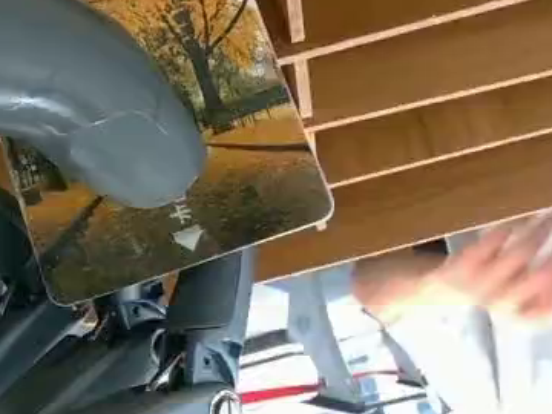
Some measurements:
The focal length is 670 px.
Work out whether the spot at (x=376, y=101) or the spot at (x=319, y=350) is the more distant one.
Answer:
spot at (x=319, y=350)
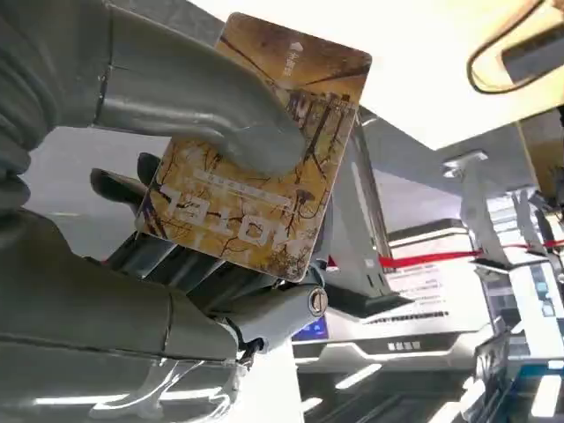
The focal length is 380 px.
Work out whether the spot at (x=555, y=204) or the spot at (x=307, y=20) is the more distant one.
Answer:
spot at (x=555, y=204)
